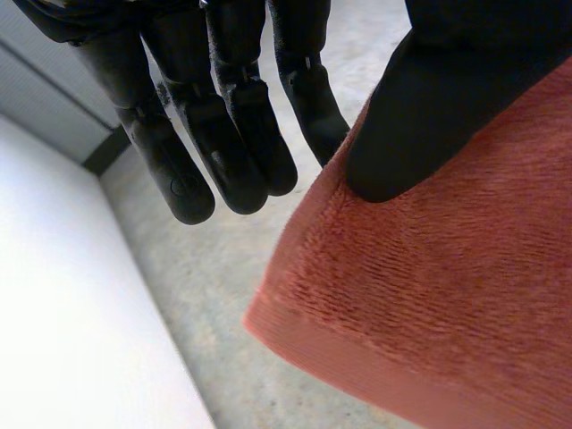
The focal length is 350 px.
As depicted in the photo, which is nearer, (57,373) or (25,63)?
(57,373)

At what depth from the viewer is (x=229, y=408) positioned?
57.9cm

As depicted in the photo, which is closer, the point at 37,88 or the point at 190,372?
the point at 190,372

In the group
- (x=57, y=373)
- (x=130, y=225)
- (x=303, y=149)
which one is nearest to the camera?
(x=57, y=373)

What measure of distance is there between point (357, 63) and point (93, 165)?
2.869 feet

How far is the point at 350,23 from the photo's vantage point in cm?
95.8

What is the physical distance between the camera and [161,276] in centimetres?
81.2

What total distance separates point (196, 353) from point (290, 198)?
356mm

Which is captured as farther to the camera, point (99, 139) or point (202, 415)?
point (99, 139)

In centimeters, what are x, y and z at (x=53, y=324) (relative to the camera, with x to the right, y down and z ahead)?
(-32.1, 14.8, 47.8)

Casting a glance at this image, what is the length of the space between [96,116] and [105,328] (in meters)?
0.758

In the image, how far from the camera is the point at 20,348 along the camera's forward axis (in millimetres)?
411

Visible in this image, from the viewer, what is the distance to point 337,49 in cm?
92.8

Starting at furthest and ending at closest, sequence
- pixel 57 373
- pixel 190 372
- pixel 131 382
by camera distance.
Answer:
1. pixel 190 372
2. pixel 131 382
3. pixel 57 373

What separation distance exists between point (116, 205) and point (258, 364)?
2.381 ft

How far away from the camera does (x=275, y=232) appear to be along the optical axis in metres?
0.713

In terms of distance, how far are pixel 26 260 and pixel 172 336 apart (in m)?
0.295

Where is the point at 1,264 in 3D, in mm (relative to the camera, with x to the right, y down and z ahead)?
(-399, 66, 485)

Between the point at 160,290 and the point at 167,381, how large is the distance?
25.8 centimetres

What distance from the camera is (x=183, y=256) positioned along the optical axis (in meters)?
0.807

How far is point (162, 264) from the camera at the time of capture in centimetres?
83.0

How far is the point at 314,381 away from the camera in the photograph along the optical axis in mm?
535

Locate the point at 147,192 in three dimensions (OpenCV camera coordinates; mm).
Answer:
(-403, -72, 1015)
